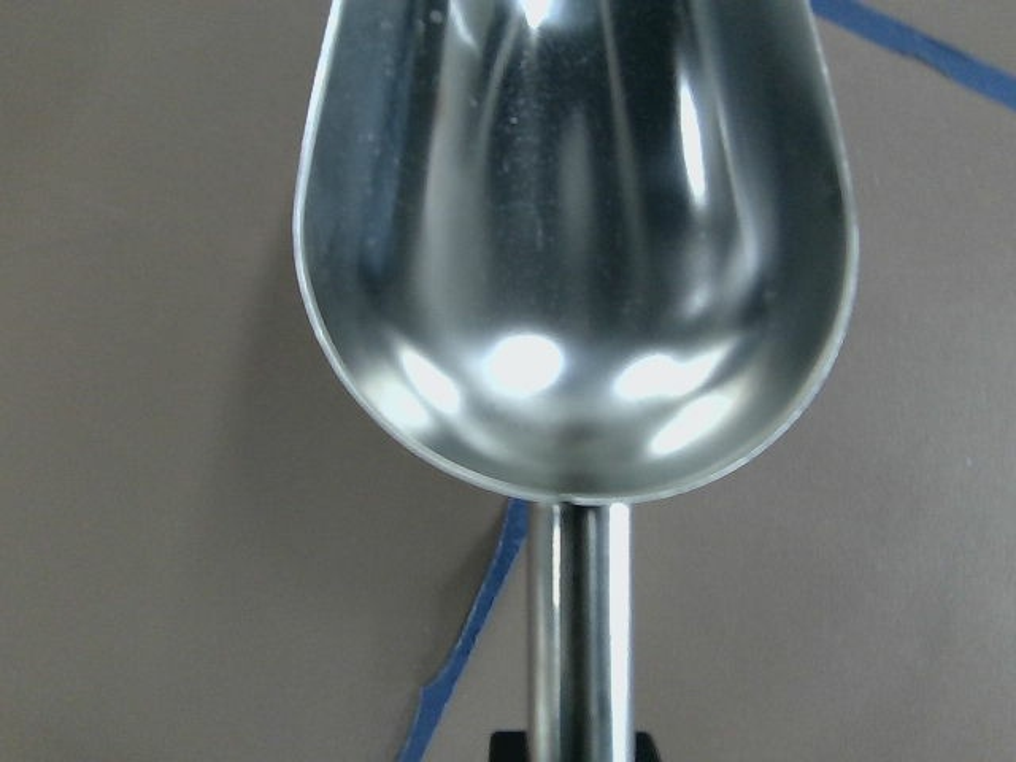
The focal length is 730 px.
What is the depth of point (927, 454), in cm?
24.0
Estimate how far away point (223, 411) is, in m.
0.239
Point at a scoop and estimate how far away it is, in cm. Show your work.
Position in the image: (577, 230)
Endpoints: (343, 381), (821, 381)
Apparent size = 821 - 343 = 478 px
Real size ≈ 9.5 cm
Distance = focal length × real size / apparent size = 730 × 9.5 / 478 = 14.5 cm
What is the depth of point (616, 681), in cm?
11.3
